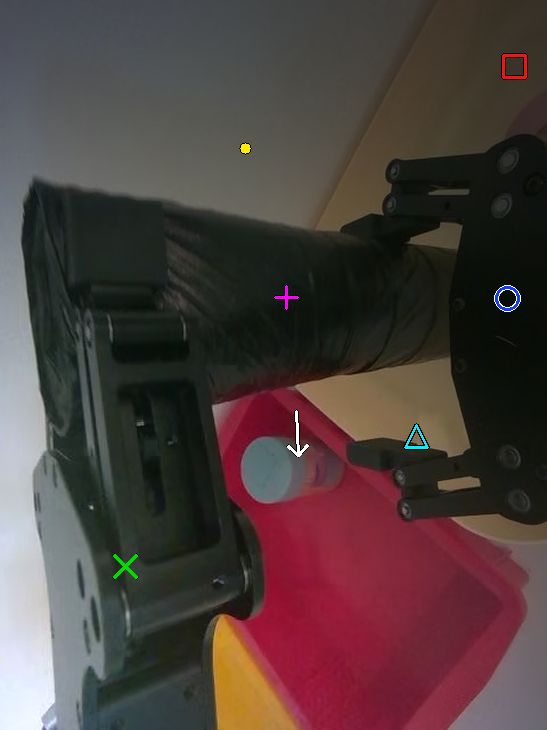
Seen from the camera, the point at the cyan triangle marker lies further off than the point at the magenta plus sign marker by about 246 mm.
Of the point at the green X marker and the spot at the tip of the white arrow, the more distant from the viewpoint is the spot at the tip of the white arrow.
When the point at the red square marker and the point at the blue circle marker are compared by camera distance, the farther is the point at the red square marker.
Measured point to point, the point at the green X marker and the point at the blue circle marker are 87 mm apart.
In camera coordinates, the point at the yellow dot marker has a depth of 292 mm.
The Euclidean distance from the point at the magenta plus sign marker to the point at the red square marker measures 353 mm.
